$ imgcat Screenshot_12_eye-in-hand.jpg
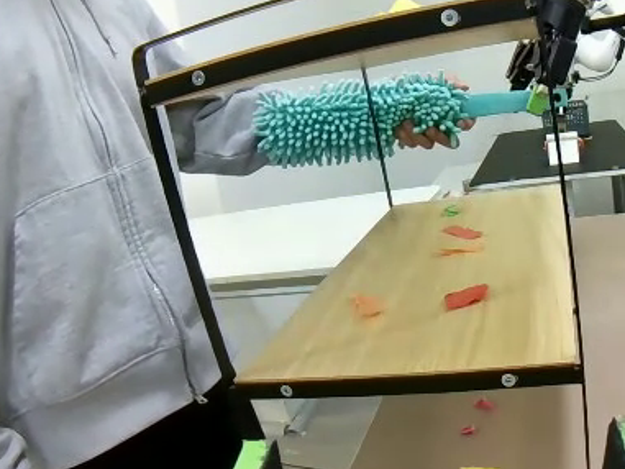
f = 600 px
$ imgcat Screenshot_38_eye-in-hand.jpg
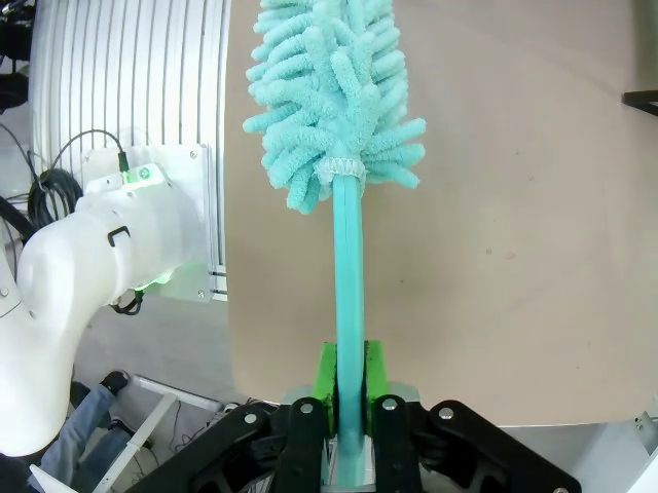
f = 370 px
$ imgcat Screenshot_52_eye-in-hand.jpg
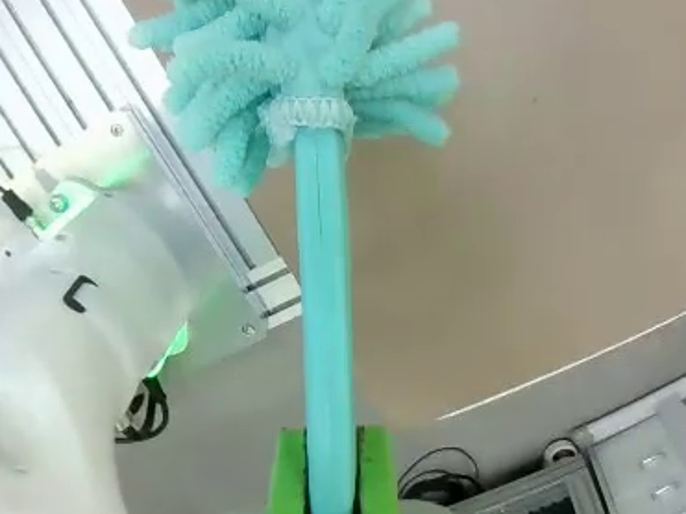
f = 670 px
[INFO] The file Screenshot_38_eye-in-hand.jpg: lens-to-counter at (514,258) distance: 33.4 cm
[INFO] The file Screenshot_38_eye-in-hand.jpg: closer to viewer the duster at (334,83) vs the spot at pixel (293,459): the spot at pixel (293,459)
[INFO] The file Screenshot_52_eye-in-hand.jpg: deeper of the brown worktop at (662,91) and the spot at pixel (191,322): the spot at pixel (191,322)
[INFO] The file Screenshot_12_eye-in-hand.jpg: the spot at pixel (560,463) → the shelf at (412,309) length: 18.7 cm
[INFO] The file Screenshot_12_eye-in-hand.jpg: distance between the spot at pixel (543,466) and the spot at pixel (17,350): 48.3 cm
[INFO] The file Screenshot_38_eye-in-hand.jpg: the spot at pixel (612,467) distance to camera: 115.0 cm
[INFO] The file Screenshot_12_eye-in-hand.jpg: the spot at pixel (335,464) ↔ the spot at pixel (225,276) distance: 88.9 cm
